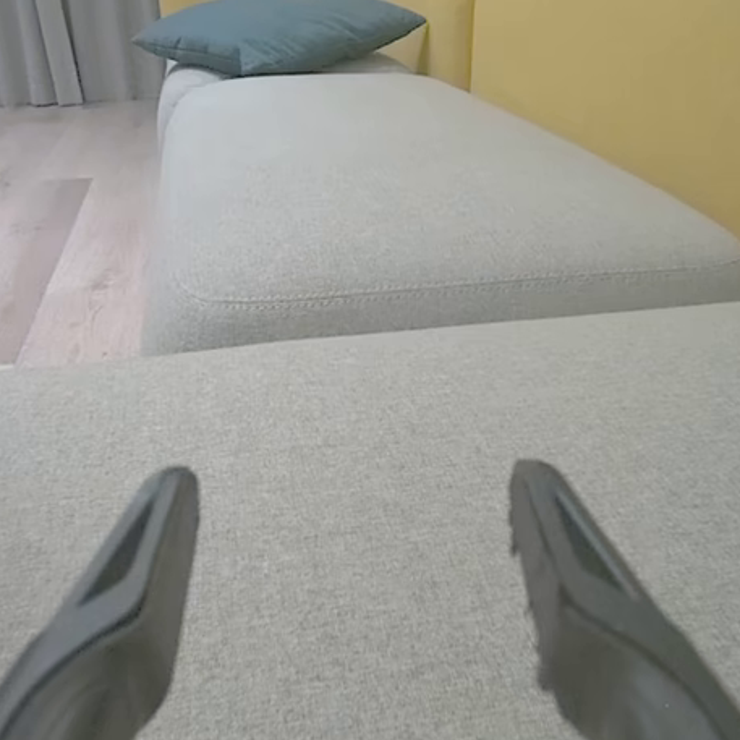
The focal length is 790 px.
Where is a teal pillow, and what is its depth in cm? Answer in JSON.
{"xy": [293, 26], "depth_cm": 161.5}
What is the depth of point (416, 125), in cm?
107.6
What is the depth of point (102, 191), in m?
2.193
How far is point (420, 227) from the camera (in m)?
0.706
